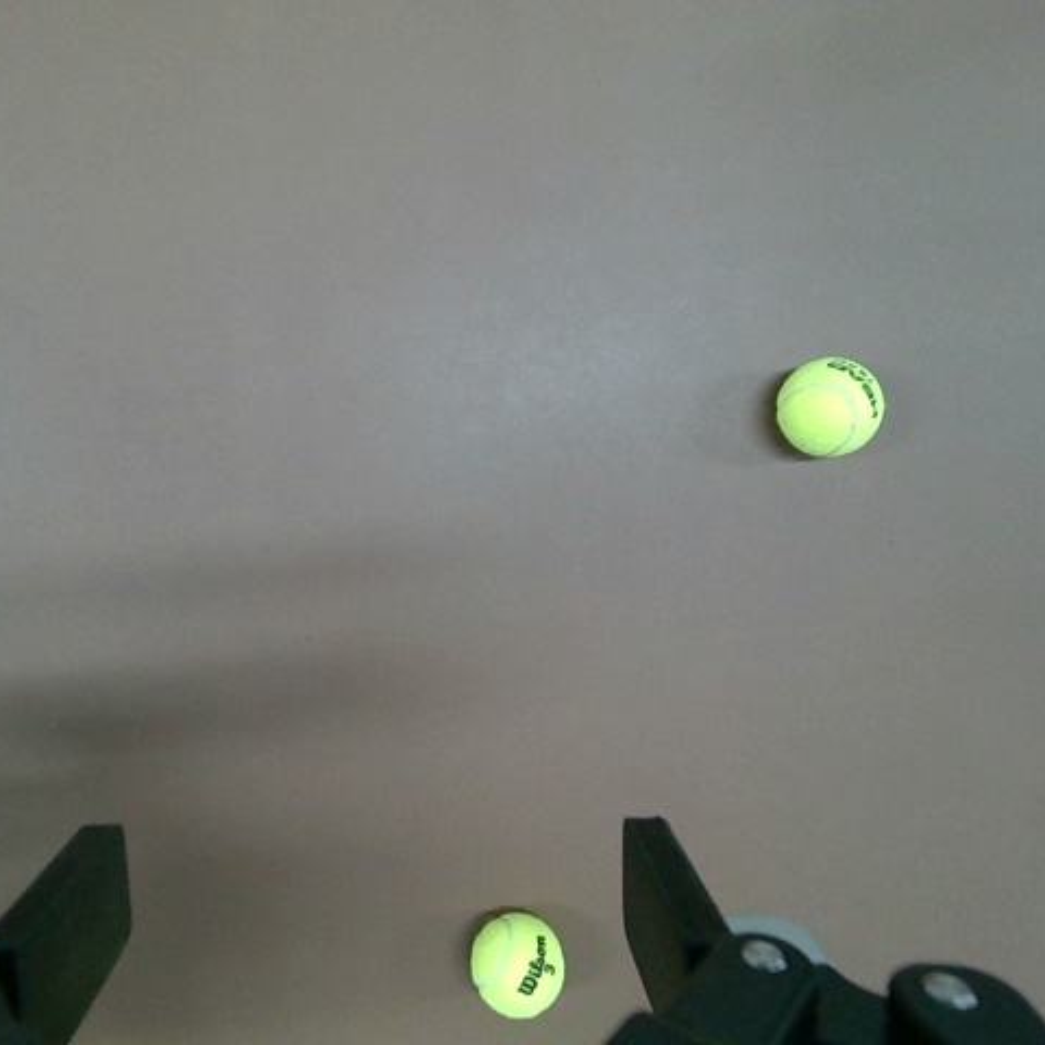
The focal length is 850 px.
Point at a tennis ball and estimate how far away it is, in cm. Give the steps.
Location: (830, 403)
Edge pixels: (831, 358), (831, 456)
Span in pixels = 456 - 358 = 98 px
True span ≈ 6.5 cm
Distance from the camera = focal length × true span / span in pixels = 850 × 6.5 / 98 = 56.4 cm
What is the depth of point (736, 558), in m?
0.617
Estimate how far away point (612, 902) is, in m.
0.645
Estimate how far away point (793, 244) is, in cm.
59.2
